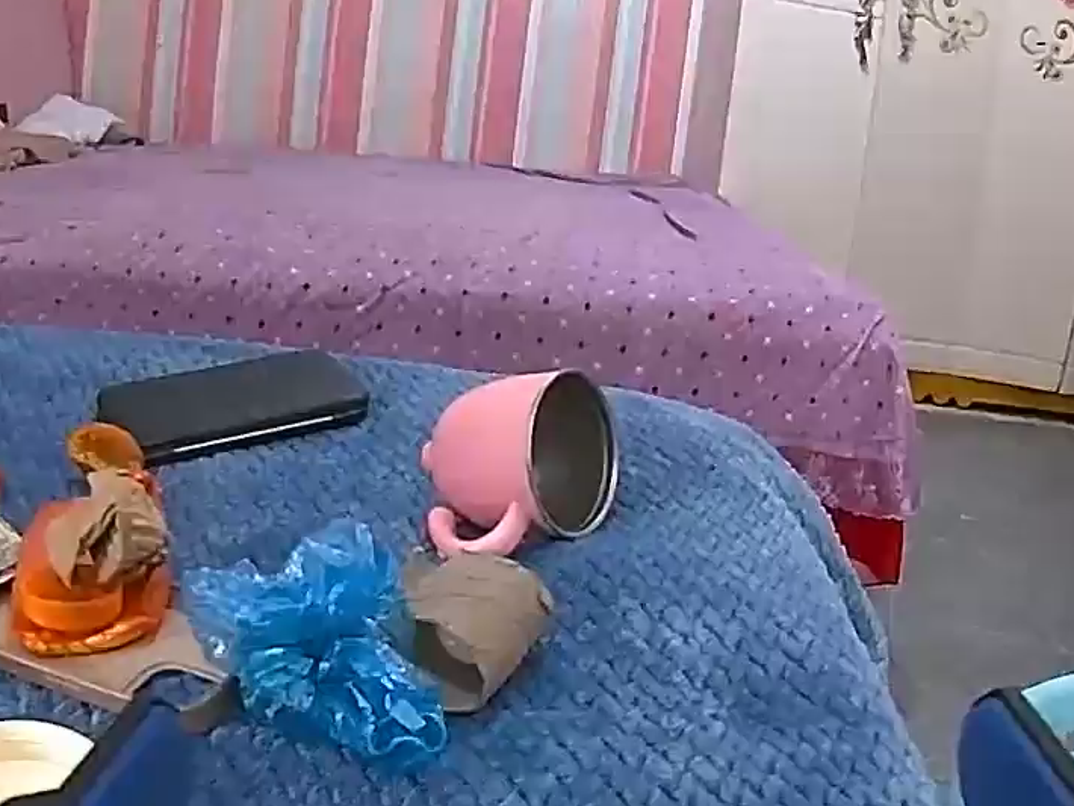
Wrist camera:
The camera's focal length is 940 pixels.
### Which of the pink mug or the black phone would come nearer the other if slid leftward in the camera's view?
the pink mug

### One statement says the black phone is right of the image centre; another says it is left. Which should be rejected, the first or the second?
the first

